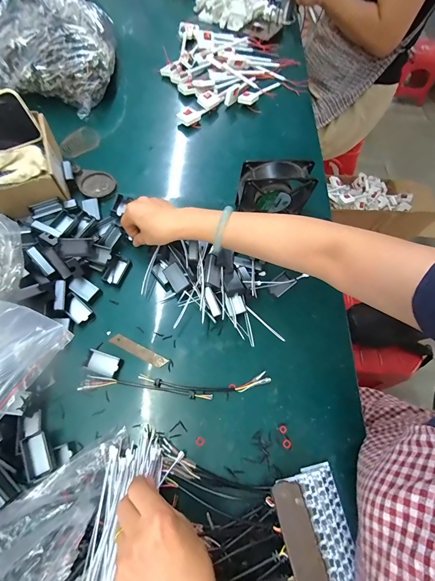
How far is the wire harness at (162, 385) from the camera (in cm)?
41.4
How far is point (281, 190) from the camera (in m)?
0.475
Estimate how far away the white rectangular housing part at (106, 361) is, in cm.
42.2
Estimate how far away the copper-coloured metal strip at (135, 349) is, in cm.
43.5
